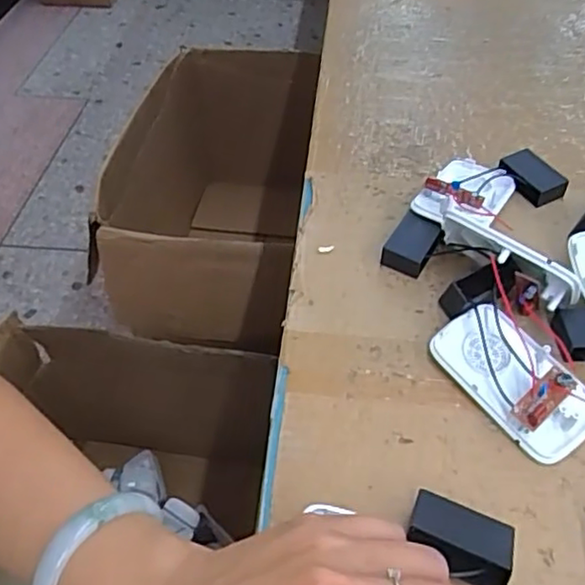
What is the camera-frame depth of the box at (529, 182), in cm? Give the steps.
Edges: (504, 156), (559, 199)
Physical size parallel to the image plane ≈ 5.6 cm
Apparent size = sqrt((559 - 504)^2 + (199 - 156)^2) = 70 px
Focal length ≈ 630 px
Distance = focal length * physical size / apparent size = 630 * 5.6 / 70 = 50.4 cm
